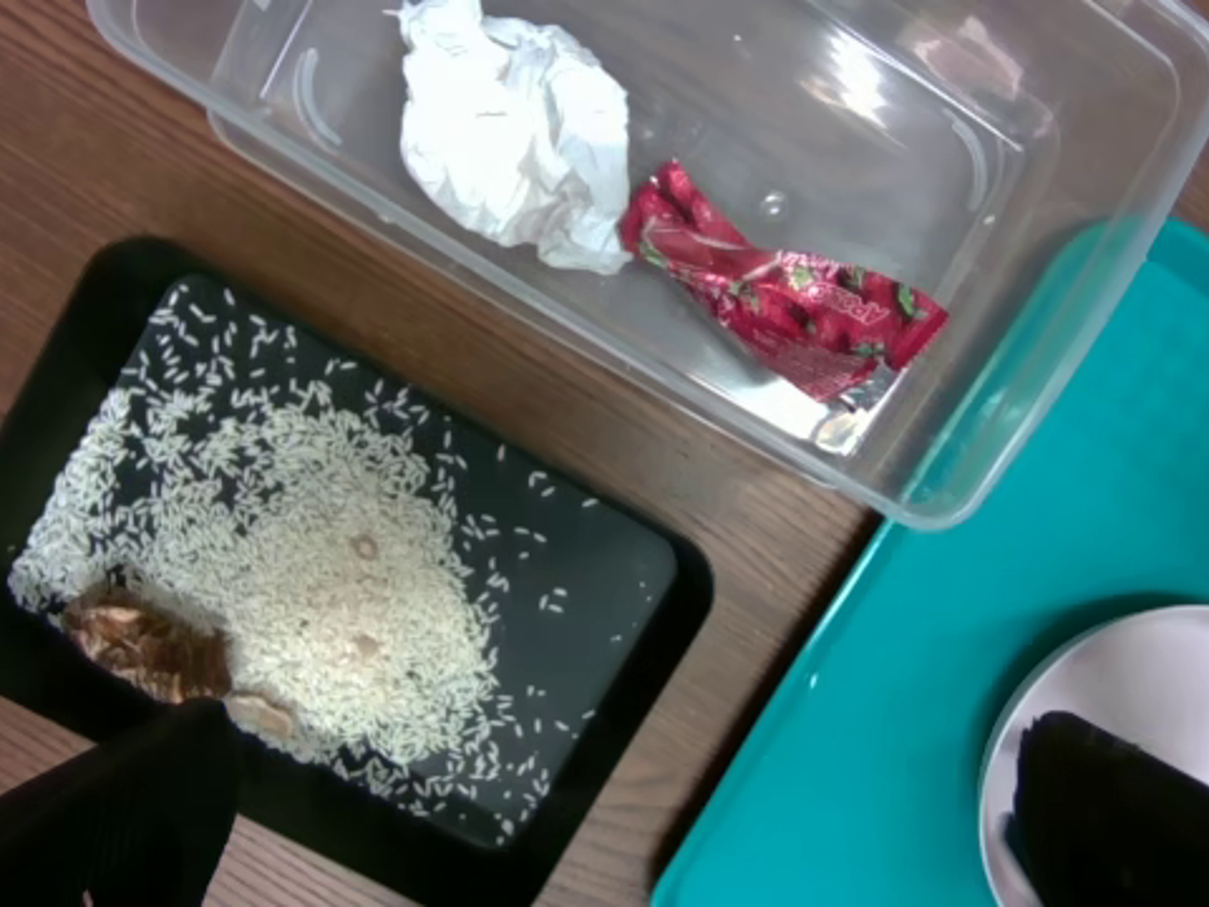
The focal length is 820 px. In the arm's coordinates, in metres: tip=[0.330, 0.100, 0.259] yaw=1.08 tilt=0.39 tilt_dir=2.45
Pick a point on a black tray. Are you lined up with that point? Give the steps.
Black tray: pixel (598, 656)
Going straight down, the gripper lands at: (582, 487)
Error right in the picture ≈ 0.007 m
Error up in the picture ≈ -0.075 m
Picture right, in the arm's axes = (cos(yaw), sin(yaw)) = (cos(1.08), sin(1.08)) = (0.471, 0.882)
Picture up, in the arm's axes = (-sin(yaw), cos(yaw)) = (-0.882, 0.471)
Move = error right × picture right + error up × picture up = 0.007 × (0.471, 0.882) + (-0.075) × (-0.882, 0.471) = (0.069, -0.029) m
Target = tip + move = (0.330, 0.100) + (0.069, -0.029) = (0.399, 0.071) m
Length of the move = √(0.069² + (-0.029)²) = 0.075 m
Lined up (within 0.02 m)? 0.075 ≥ 0.02, so no
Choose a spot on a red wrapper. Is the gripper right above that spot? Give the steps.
Red wrapper: pixel (827, 318)
Going straight down, the gripper lands at: (582, 487)
Error right in the picture ≈ 0.091 m
Error up in the picture ≈ 0.070 m
Picture right, in the arm's axes = (cos(yaw), sin(yaw)) = (cos(1.08), sin(1.08)) = (0.471, 0.882)
Picture up, in the arm's axes = (-sin(yaw), cos(yaw)) = (-0.882, 0.471)
Move = error right × picture right + error up × picture up = 0.091 × (0.471, 0.882) + 0.070 × (-0.882, 0.471) = (-0.019, 0.113) m
Target = tip + move = (0.330, 0.100) + (-0.019, 0.113) = (0.311, 0.213) m
Length of the move = √((-0.019)² + 0.113²) = 0.115 m
Lined up (within 0.02 m)? 0.115 ≥ 0.02, so no
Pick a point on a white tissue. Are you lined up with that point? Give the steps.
White tissue: pixel (515, 124)
Going straight down, the gripper lands at: (582, 487)
Error right in the picture ≈ -0.027 m
Error up in the picture ≈ 0.141 m
Picture right, in the arm's axes = (cos(yaw), sin(yaw)) = (cos(1.08), sin(1.08)) = (0.471, 0.882)
Picture up, in the arm's axes = (-sin(yaw), cos(yaw)) = (-0.882, 0.471)
Move = error right × picture right + error up × picture up = -0.027 × (0.471, 0.882) + 0.141 × (-0.882, 0.471) = (-0.137, 0.043) m
Target = tip + move = (0.330, 0.100) + (-0.137, 0.043) = (0.193, 0.143) m
Length of the move = √((-0.137)² + 0.043²) = 0.144 m
Lined up (within 0.02 m)? 0.144 ≥ 0.02, so no
